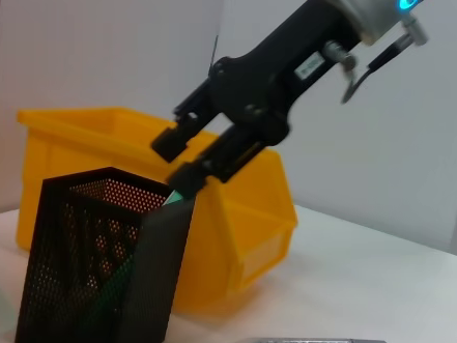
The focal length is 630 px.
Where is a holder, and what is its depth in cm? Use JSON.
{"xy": [94, 285], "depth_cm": 38.2}
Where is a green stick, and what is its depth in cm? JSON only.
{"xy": [176, 197], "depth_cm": 41.6}
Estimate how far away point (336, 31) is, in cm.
36.5
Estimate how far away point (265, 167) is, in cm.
59.3
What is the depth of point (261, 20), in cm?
91.1
